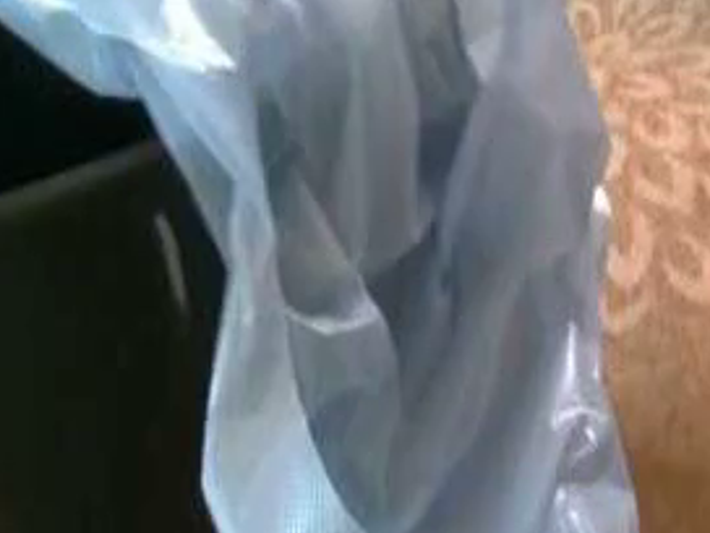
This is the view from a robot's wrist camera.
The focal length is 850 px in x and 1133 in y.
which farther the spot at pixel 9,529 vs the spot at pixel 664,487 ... The spot at pixel 664,487.
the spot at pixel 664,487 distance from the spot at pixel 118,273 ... 31.3 cm.
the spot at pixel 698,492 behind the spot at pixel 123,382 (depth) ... 21.1 cm.
